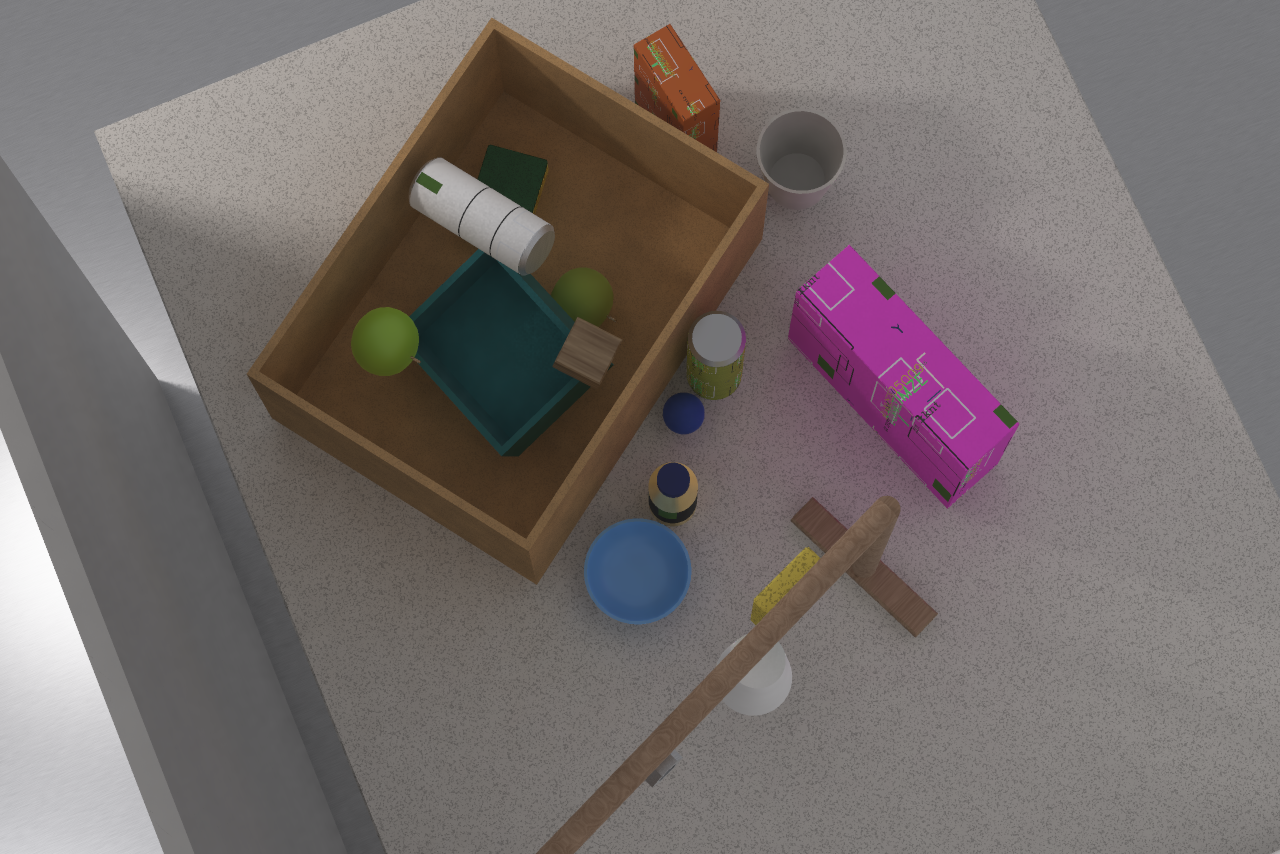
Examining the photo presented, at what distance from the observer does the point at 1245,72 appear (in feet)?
12.062

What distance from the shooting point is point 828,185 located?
2625 millimetres

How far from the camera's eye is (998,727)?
259.8cm

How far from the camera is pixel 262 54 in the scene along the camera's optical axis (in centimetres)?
369.0

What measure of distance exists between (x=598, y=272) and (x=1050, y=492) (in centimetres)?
47.4

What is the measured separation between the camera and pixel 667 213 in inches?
106.70

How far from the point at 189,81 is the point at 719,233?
121.2 centimetres

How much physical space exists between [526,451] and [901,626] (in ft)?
1.276

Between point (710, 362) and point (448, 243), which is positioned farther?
point (448, 243)

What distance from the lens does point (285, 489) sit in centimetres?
265.3

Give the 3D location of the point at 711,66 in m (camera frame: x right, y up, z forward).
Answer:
(0.070, 0.353, 2.748)

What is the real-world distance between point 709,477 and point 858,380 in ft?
0.597

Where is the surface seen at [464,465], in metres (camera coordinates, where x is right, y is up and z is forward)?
(-0.166, -0.036, 2.655)

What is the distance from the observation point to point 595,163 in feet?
8.931

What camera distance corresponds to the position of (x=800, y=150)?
2.716 metres
